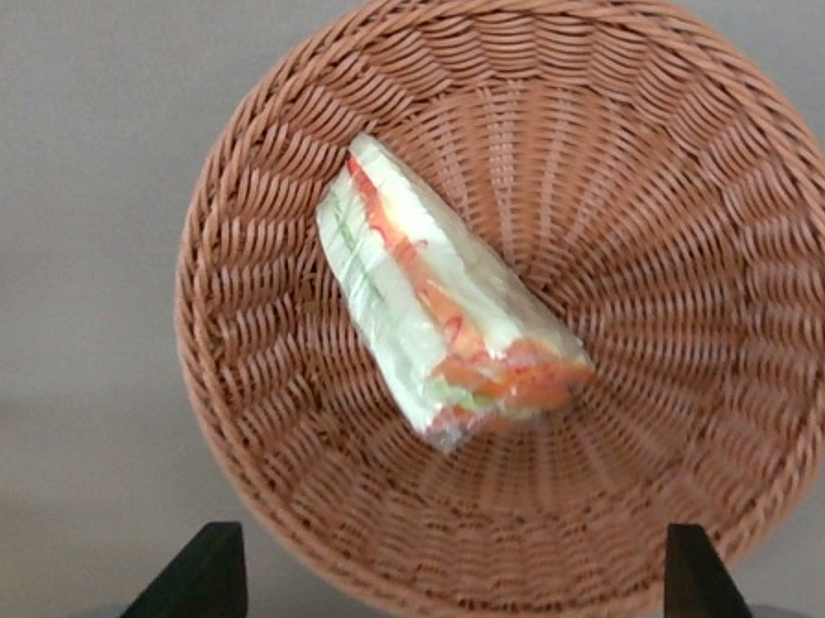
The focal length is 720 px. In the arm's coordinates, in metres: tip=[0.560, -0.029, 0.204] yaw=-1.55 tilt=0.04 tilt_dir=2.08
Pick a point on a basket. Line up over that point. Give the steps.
Basket: pixel (694, 222)
Spot straight below the gripper: (487, 410)
Gap right in the image ≈ 0.090 m
Gap up in the image ≈ 0.057 m
Image right, in the arm's axes = (cos(yaw), sin(yaw)) = (cos(-1.55), sin(-1.55)) = (0.021, -1.000)
Image up, in the arm's axes = (-sin(yaw), cos(yaw)) = (1.000, 0.021)
Move = gap right · image right + gap up · image up = 0.090 · (0.021, -1.000) + 0.057 · (1.000, 0.021) = (0.059, -0.089) m
Target = tip + move = (0.560, -0.029) + (0.059, -0.089) = (0.619, -0.118) m
Distance to move = √(0.059² + (-0.089)²) = 0.107 m
Already lined up (within 0.02 m)? 0.107 ≥ 0.02, so no
